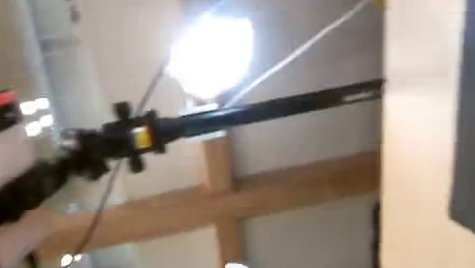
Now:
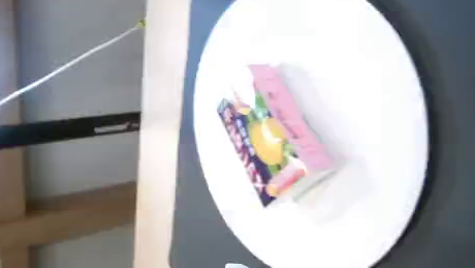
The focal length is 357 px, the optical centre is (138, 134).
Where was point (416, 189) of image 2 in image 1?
out of view
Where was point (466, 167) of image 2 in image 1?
out of view
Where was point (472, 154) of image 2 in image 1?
out of view
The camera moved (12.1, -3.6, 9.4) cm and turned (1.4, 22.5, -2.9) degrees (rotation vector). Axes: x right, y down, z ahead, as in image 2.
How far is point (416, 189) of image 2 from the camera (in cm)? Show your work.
Match in image 1: out of view, so can't triangulate
Estimated depth ≈ 16.2 cm
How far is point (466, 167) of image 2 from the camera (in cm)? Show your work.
Match in image 1: out of view, so can't triangulate
Estimated depth ≈ 14.8 cm
